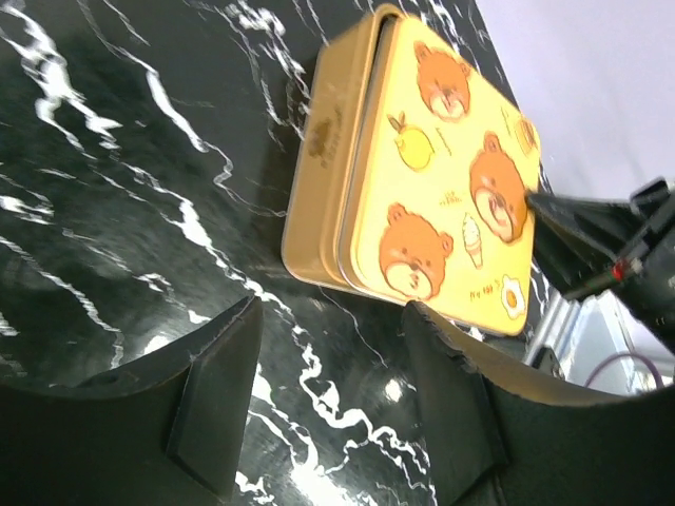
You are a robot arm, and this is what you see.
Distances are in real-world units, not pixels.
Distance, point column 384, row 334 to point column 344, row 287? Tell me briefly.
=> Looks like 9.3 cm.
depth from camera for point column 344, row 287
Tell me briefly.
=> Depth: 26.2 cm.
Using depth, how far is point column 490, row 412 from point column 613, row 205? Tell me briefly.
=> roughly 33.1 cm
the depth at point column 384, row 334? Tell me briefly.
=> Close to 33.7 cm.
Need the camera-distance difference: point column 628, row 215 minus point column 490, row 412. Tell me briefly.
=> Something like 25.5 cm.
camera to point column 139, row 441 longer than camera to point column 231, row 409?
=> no
